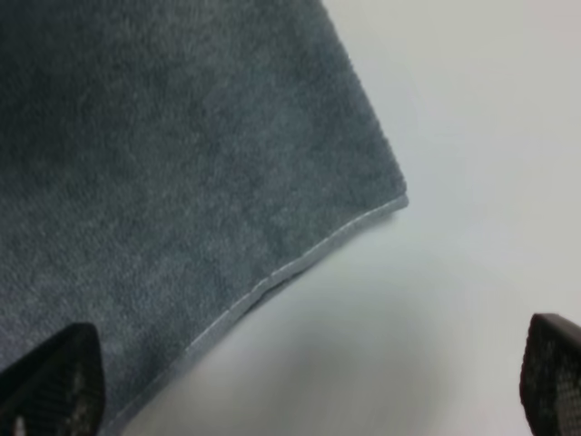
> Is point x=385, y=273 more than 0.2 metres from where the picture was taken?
Yes.
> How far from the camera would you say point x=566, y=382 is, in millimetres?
The depth is 109 millimetres.
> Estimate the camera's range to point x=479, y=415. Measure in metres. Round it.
Somewhere near 0.32 metres.
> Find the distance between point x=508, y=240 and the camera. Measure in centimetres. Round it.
Close to 30 centimetres.
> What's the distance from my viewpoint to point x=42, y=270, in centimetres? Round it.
I'd say 19 centimetres.
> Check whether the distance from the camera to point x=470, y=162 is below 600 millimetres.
Yes.
